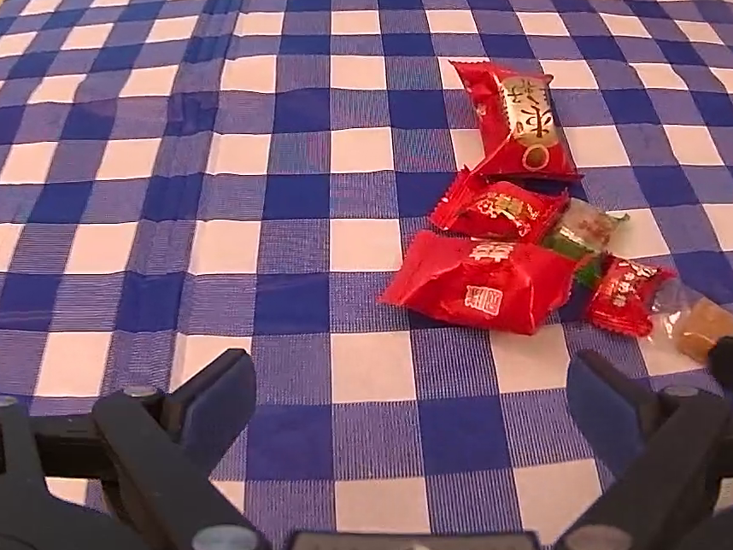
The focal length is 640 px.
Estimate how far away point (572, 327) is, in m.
0.228
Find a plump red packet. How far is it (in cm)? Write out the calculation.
Location: (503, 286)
Endpoints: (398, 271), (568, 294)
Size in pixels = √((568 − 398)² + (294 − 271)²) = 172 px
Real size ≈ 6.1 cm
Depth = focal length × real size ÷ size in pixels = 640 × 6.1 ÷ 172 = 22.7 cm
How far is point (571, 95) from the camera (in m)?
0.323
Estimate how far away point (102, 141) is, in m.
0.283
